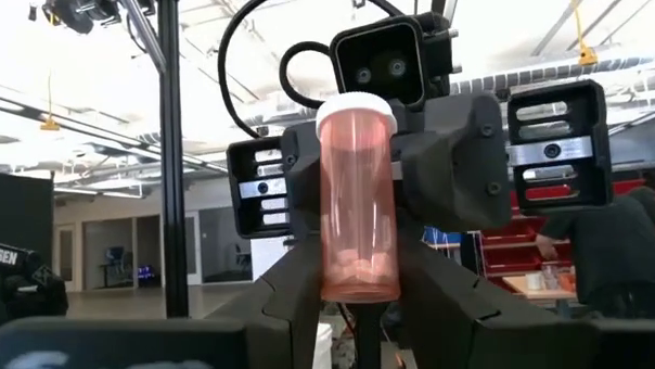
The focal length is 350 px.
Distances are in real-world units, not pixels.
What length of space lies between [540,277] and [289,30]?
2.822 metres

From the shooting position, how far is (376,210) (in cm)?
10.2

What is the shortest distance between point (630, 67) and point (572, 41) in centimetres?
55.2

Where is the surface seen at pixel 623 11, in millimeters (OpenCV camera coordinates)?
(2526, -1480, 3026)

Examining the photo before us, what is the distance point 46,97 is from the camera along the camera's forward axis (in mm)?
3432

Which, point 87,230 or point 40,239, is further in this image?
point 87,230

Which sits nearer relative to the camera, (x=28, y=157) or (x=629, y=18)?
(x=629, y=18)

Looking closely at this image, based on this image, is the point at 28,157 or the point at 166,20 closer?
the point at 166,20

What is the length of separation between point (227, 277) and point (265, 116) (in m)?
2.665

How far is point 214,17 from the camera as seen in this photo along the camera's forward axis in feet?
9.599

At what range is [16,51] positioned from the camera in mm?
2855

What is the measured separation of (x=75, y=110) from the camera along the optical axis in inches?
147.73

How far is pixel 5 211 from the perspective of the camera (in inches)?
72.98

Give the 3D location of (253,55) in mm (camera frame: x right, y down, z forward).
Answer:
(-719, -1240, 3365)

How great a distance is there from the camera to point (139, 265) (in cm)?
505.5

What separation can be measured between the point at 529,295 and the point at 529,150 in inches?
97.43

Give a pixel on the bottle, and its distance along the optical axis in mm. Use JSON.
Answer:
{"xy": [359, 195], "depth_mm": 102}

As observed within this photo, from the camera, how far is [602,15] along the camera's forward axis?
3052mm
